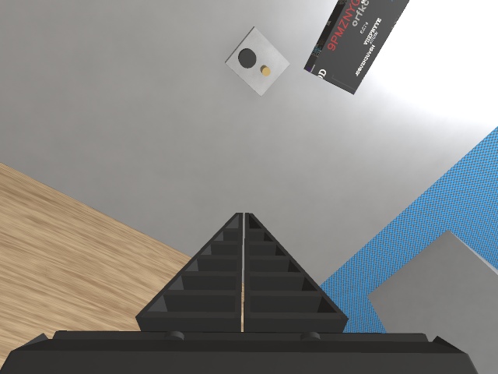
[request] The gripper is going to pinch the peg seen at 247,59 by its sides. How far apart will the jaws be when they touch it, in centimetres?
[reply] 2.3 cm
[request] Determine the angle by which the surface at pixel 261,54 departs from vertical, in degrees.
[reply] 90°
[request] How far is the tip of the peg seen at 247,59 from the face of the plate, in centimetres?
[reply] 1.8 cm
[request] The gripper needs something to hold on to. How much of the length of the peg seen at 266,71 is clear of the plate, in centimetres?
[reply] 2.3 cm
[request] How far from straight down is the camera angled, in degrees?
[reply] 29°
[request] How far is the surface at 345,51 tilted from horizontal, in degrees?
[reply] 0°
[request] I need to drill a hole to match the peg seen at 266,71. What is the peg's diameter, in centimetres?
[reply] 1.1 cm
